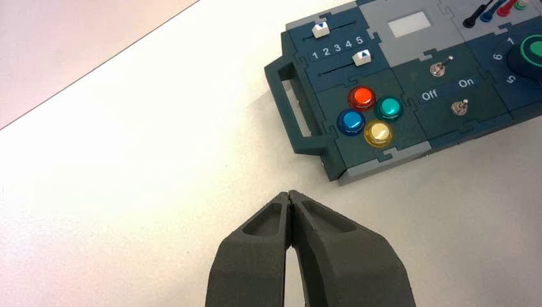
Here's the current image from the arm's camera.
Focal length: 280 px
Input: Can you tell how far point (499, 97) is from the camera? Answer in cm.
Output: 31.8 cm from the camera.
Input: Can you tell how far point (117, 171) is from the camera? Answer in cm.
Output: 41.9 cm from the camera.
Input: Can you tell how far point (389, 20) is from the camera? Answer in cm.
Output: 35.4 cm from the camera.
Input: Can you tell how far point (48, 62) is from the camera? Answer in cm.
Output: 44.8 cm from the camera.
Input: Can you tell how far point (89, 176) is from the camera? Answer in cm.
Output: 41.8 cm from the camera.
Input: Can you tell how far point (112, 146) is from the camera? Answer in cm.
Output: 43.0 cm from the camera.
